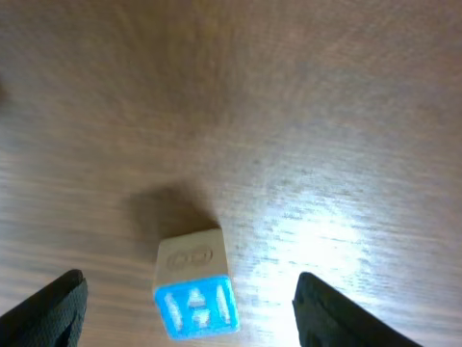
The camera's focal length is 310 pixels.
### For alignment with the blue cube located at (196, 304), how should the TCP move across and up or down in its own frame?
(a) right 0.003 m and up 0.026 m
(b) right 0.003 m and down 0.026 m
(b)

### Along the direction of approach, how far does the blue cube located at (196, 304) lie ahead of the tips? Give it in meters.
0.017 m

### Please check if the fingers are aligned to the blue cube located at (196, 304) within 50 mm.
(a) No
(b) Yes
(b)

